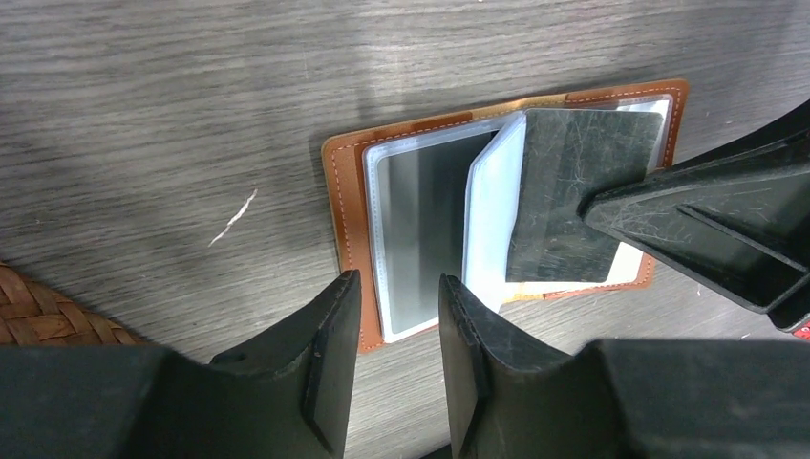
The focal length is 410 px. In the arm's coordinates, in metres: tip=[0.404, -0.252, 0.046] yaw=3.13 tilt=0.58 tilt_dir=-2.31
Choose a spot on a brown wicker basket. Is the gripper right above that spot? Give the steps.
Brown wicker basket: pixel (43, 320)
Going straight down, the gripper lands at: (373, 251)
Gap right in the picture: about -0.103 m
Gap up in the picture: about 0.009 m, after correcting for the viewing angle (in raw pixels, the point is below the landing spot)
Picture right, in the arm's axes = (cos(yaw), sin(yaw)) = (cos(3.13), sin(3.13)) = (-1.000, 0.012)
Picture up, in the arm's axes = (-sin(yaw), cos(yaw)) = (-0.012, -1.000)
Move = gap right * picture right + gap up * picture up = -0.103 * (-1.000, 0.012) + 0.009 * (-0.012, -1.000) = (0.103, -0.010) m
Target = tip + move = (0.404, -0.252) + (0.103, -0.010) = (0.507, -0.262) m
Length of the move = sqrt(0.103^2 + (-0.010)^2) = 0.103 m
Lined up (within 0.02 m)? 0.103 >= 0.02, so no
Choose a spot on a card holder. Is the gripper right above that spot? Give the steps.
Card holder: pixel (659, 95)
Going straight down, the gripper lands at: (373, 251)
Gap right in the picture: about 0.127 m
Gap up in the picture: about 0.057 m
Picture right, in the arm's axes = (cos(yaw), sin(yaw)) = (cos(3.13), sin(3.13)) = (-1.000, 0.012)
Picture up, in the arm's axes = (-sin(yaw), cos(yaw)) = (-0.012, -1.000)
Move = gap right * picture right + gap up * picture up = 0.127 * (-1.000, 0.012) + 0.057 * (-0.012, -1.000) = (-0.128, -0.055) m
Target = tip + move = (0.404, -0.252) + (-0.128, -0.055) = (0.276, -0.307) m
Length of the move = sqrt((-0.128)^2 + (-0.055)^2) = 0.139 m
Lined up (within 0.02 m)? 0.139 >= 0.02, so no
